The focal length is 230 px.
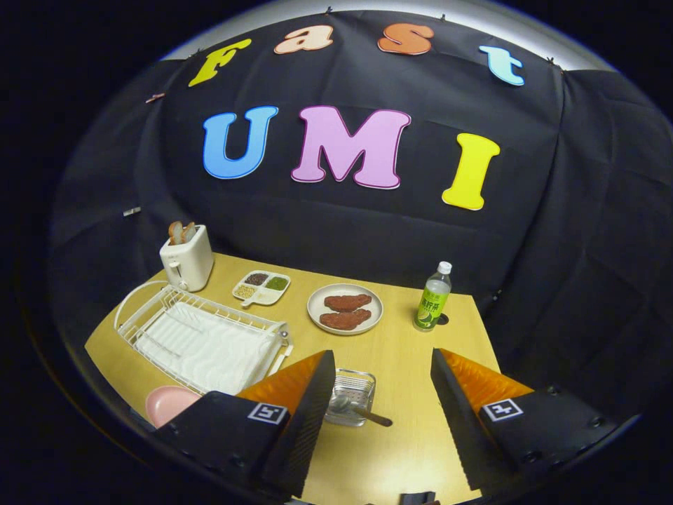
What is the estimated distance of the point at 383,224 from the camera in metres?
0.740

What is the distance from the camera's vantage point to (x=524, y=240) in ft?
2.216

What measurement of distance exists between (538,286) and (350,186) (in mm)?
815

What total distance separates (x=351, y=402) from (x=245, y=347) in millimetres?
261

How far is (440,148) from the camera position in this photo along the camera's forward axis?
0.587 metres

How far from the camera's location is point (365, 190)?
69.6 cm

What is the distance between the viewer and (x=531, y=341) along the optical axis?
601 mm

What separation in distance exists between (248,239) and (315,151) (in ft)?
1.470

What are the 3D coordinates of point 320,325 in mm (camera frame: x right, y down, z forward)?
(-43, 196, 523)

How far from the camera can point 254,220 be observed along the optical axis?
0.813m

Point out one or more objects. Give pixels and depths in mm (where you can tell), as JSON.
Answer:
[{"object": "pink plate", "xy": [167, 403]}, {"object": "small divided dish", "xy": [261, 288], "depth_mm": 658}, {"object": "small clear basket", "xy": [355, 389]}, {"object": "wooden worktop", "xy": [407, 351], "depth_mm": 466}, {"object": "dish rack", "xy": [200, 337], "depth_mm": 454}, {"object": "white toaster", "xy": [186, 263]}]

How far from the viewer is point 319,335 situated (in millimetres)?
515

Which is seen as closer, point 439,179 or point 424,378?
point 424,378

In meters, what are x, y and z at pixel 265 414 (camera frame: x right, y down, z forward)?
(-0.031, 0.066, 0.062)

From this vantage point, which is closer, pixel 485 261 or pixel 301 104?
pixel 301 104

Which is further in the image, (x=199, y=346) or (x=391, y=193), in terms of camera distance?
(x=391, y=193)

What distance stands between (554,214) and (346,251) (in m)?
0.800

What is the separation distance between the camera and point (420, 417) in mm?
300
